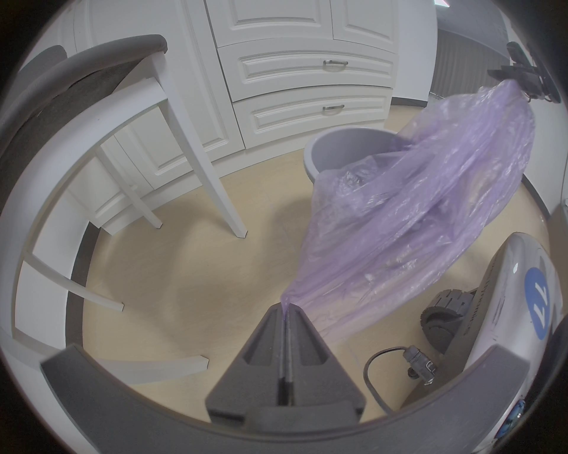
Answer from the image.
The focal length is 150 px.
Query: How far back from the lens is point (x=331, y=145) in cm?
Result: From the lens, point (x=331, y=145) is about 23.2 centimetres away.
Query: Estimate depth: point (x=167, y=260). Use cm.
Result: Point (x=167, y=260) sits 39.9 centimetres from the camera.
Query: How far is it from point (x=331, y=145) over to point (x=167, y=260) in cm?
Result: The distance of point (x=331, y=145) from point (x=167, y=260) is about 52.9 centimetres.
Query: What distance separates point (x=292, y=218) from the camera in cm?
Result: The camera is separated from point (x=292, y=218) by 43.0 centimetres.
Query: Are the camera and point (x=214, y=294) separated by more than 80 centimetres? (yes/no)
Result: no
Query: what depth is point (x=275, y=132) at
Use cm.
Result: Measured from the camera, point (x=275, y=132) is 53.9 centimetres away.
